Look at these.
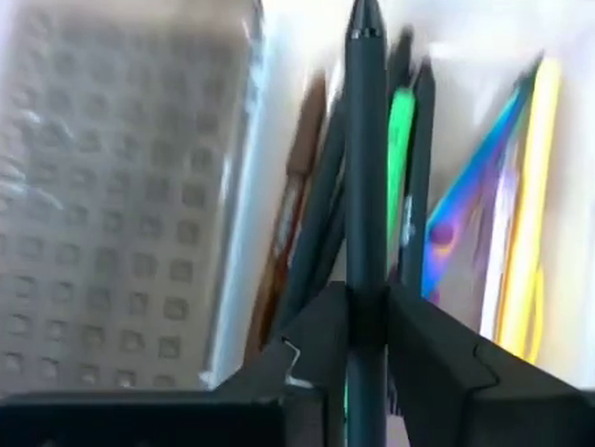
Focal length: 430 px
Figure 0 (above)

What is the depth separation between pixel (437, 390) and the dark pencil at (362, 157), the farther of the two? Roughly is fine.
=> 3cm.
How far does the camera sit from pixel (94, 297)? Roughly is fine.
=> 20cm.
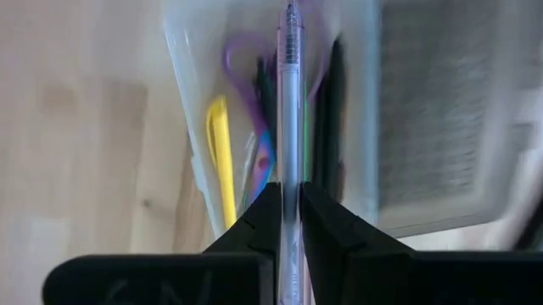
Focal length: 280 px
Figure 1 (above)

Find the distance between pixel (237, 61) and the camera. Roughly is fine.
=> 20cm.
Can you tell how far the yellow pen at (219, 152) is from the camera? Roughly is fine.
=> 21cm.
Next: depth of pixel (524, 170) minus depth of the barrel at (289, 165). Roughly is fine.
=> 21cm.
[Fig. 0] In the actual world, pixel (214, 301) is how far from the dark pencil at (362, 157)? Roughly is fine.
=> 12cm.
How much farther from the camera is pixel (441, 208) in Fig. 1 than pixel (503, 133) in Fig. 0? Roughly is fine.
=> 12cm.
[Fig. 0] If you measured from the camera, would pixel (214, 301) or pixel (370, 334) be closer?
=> Pixel (370, 334).
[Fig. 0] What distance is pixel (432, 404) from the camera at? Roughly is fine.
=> 7cm.
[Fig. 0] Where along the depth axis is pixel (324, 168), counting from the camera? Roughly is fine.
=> 19cm.
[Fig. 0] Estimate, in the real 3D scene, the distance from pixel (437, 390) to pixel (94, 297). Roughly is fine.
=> 18cm.
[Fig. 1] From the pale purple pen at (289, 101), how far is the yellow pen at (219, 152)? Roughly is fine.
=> 12cm.
